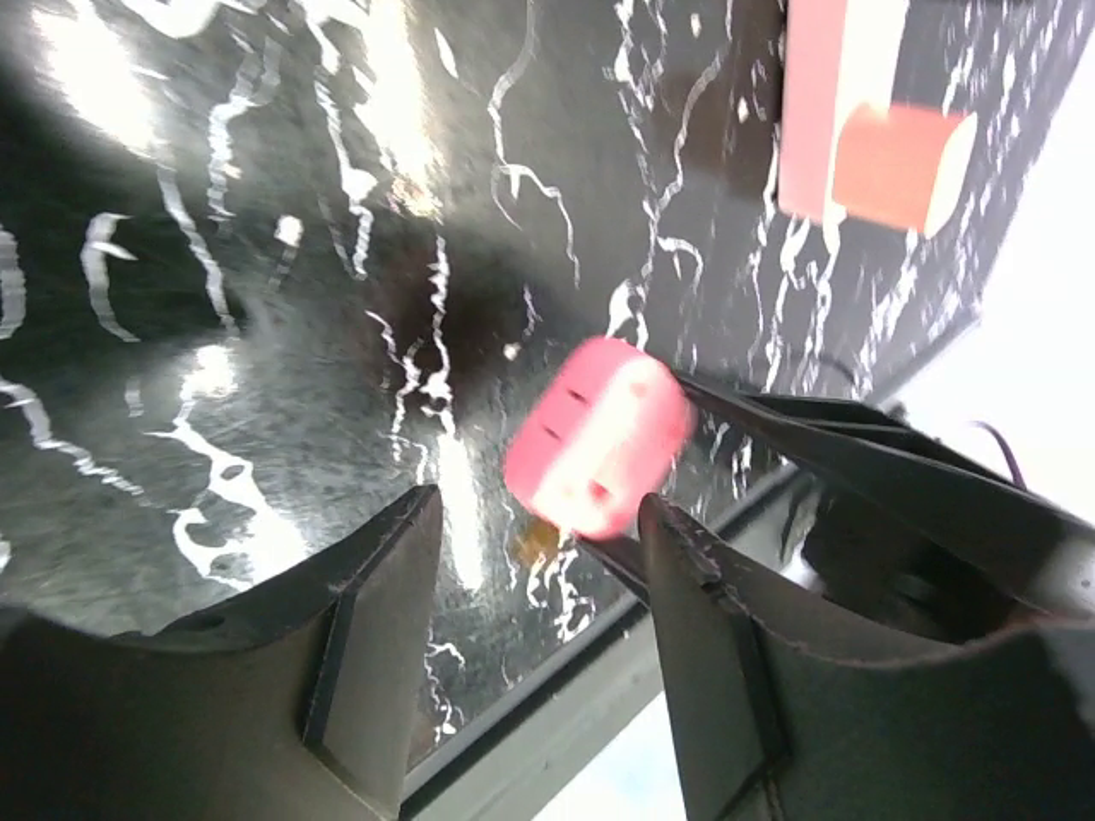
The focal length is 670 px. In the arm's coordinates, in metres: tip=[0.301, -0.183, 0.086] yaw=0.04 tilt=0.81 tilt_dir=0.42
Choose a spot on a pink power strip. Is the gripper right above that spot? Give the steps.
Pink power strip: at (599, 443)
Going straight down, the gripper lands at: (363, 379)
Offset right in the image ~ 0.044 m
Offset up in the image ~ -0.016 m
Image right, in the arm's axes = (cos(yaw), sin(yaw)) = (cos(0.04), sin(0.04)) = (0.999, 0.040)
Image up, in the arm's axes = (-sin(yaw), cos(yaw)) = (-0.040, 0.999)
Move = offset right * image right + offset up * image up = 0.044 * (0.999, 0.040) + (-0.016) * (-0.040, 0.999) = (0.045, -0.014) m
Target = tip + move = (0.301, -0.183) + (0.045, -0.014) = (0.346, -0.197) m
Distance to move = sqrt(0.045**2 + (-0.014)**2) = 0.047 m
Lined up (within 0.02 m)? 0.047 >= 0.02, so no
